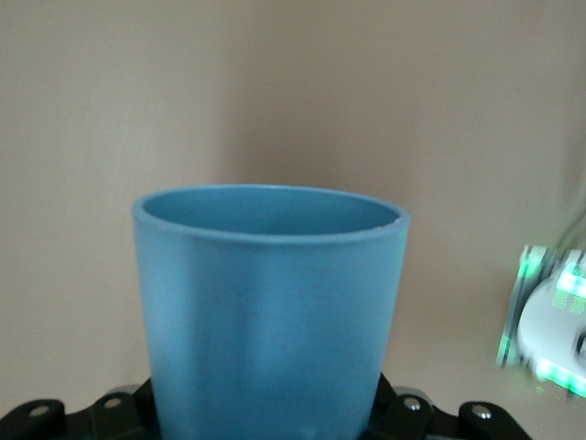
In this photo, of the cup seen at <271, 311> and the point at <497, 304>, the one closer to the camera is the cup seen at <271, 311>.
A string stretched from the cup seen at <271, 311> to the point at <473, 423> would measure 2.6 in.
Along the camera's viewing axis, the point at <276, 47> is 16.1 in out.
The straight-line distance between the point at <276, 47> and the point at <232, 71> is 2.3 in.
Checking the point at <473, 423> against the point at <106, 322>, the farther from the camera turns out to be the point at <106, 322>.
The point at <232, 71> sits 15.7 in from the camera.
